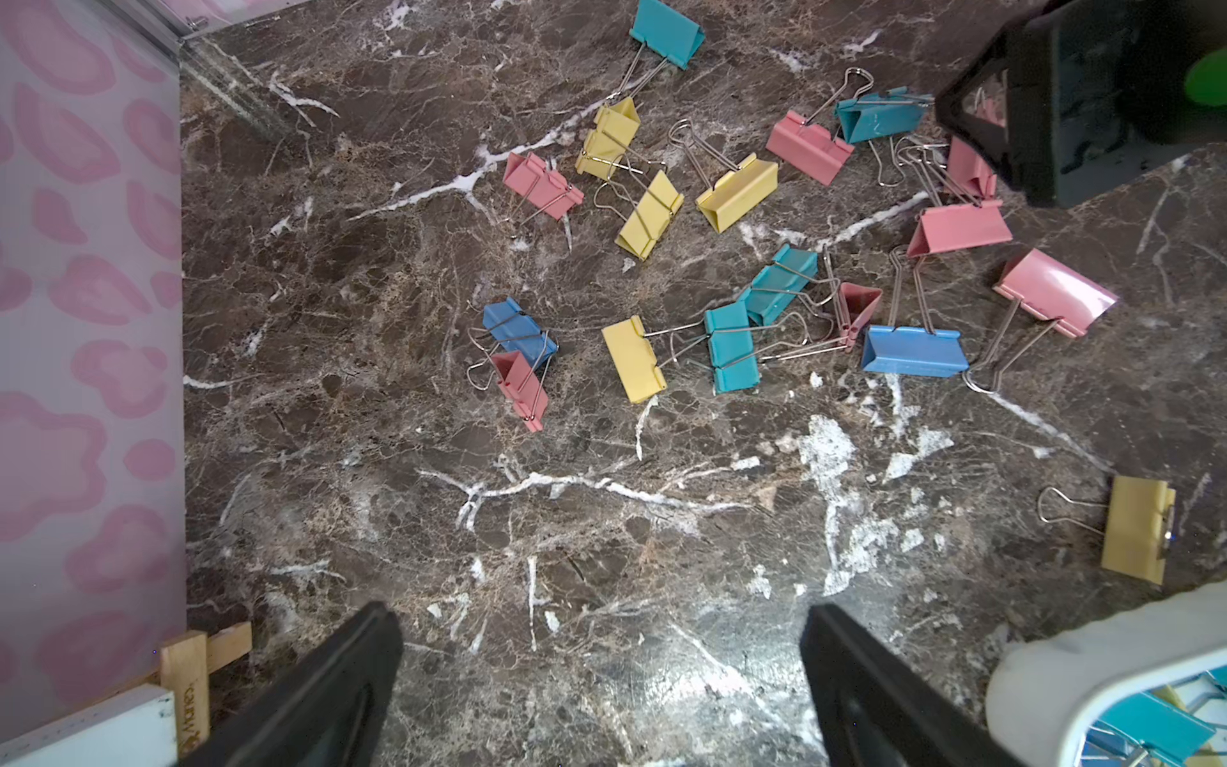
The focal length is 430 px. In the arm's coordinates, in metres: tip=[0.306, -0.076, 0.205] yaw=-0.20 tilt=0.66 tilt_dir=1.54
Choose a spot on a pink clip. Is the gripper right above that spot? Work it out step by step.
Pink clip: pixel (1054, 291)
Going straight down, the gripper lands at: (636, 520)
Offset right in the image ~ 0.250 m
Offset up in the image ~ 0.127 m
Image right, in the arm's axes = (cos(yaw), sin(yaw)) = (cos(-0.20), sin(-0.20)) = (0.980, -0.199)
Image up, in the arm's axes = (-sin(yaw), cos(yaw)) = (0.199, 0.980)
Move = offset right * image right + offset up * image up = 0.250 * (0.980, -0.199) + 0.127 * (0.199, 0.980) = (0.270, 0.075) m
Target = tip + move = (0.306, -0.076) + (0.270, 0.075) = (0.576, -0.001) m
Length of the move = sqrt(0.270**2 + 0.075**2) = 0.280 m
Lined up (within 0.02 m)? 0.280 >= 0.02, so no
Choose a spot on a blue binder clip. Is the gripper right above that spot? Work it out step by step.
Blue binder clip: pixel (875, 116)
Going straight down, the gripper lands at: (636, 520)
Offset right in the image ~ 0.158 m
Offset up in the image ~ 0.240 m
Image right, in the arm's axes = (cos(yaw), sin(yaw)) = (cos(-0.20), sin(-0.20)) = (0.980, -0.199)
Image up, in the arm's axes = (-sin(yaw), cos(yaw)) = (0.199, 0.980)
Move = offset right * image right + offset up * image up = 0.158 * (0.980, -0.199) + 0.240 * (0.199, 0.980) = (0.203, 0.204) m
Target = tip + move = (0.306, -0.076) + (0.203, 0.204) = (0.509, 0.128) m
Length of the move = sqrt(0.203**2 + 0.204**2) = 0.288 m
Lined up (within 0.02 m)? 0.288 >= 0.02, so no
